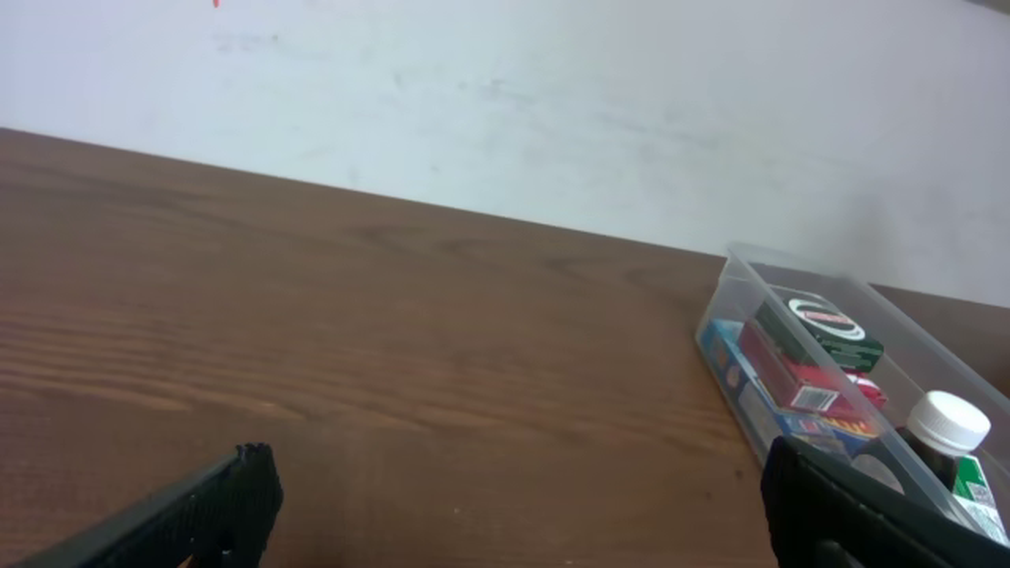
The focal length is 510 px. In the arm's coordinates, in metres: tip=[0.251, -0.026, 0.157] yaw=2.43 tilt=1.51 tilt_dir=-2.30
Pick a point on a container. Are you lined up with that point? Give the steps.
Container: at (917, 363)
Where the gripper would land, going straight down: below the image
Offset right in the image ≈ 0.343 m
Offset up in the image ≈ 0.239 m
Image right, in the arm's axes = (cos(yaw), sin(yaw)) = (cos(2.43), sin(2.43)) = (-0.757, 0.653)
Image up, in the arm's axes = (-sin(yaw), cos(yaw)) = (-0.653, -0.757)
Move = offset right · image right + offset up · image up = 0.343 · (-0.757, 0.653) + 0.239 · (-0.653, -0.757) = (-0.416, 0.043) m
Goal = tip + move = (0.251, -0.026) + (-0.416, 0.043) = (-0.165, 0.017) m
Length of the move = √((-0.416)² + 0.043²) = 0.418 m
Lined up (within 0.02 m)? 0.418 ≥ 0.02, so no
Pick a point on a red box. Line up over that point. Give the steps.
Red box: at (797, 384)
Where the gripper would land, going straight down: below the image
Offset right in the image ≈ 0.245 m
Offset up in the image ≈ 0.217 m
Image right, in the arm's axes = (cos(yaw), sin(yaw)) = (cos(2.43), sin(2.43)) = (-0.757, 0.653)
Image up, in the arm's axes = (-sin(yaw), cos(yaw)) = (-0.653, -0.757)
Move = offset right · image right + offset up · image up = 0.245 · (-0.757, 0.653) + 0.217 · (-0.653, -0.757) = (-0.327, -0.004) m
Goal = tip + move = (0.251, -0.026) + (-0.327, -0.004) = (-0.076, -0.030) m
Length of the move = √((-0.327)² + (-0.004)²) = 0.327 m
Lined up before moving (within 0.02 m)? 0.327 ≥ 0.02, so no
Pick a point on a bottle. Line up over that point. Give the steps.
Bottle: at (944, 431)
Where the gripper would land, going straight down: below the image
Offset right in the image ≈ 0.255 m
Offset up in the image ≈ 0.129 m
Image right, in the arm's axes = (cos(yaw), sin(yaw)) = (cos(2.43), sin(2.43)) = (-0.757, 0.653)
Image up, in the arm's axes = (-sin(yaw), cos(yaw)) = (-0.653, -0.757)
Move = offset right · image right + offset up · image up = 0.255 · (-0.757, 0.653) + 0.129 · (-0.653, -0.757) = (-0.277, 0.069) m
Goal = tip + move = (0.251, -0.026) + (-0.277, 0.069) = (-0.026, 0.043) m
Length of the move = √((-0.277)² + 0.069²) = 0.285 m
Lined up before moving (within 0.02 m)? 0.285 ≥ 0.02, so no
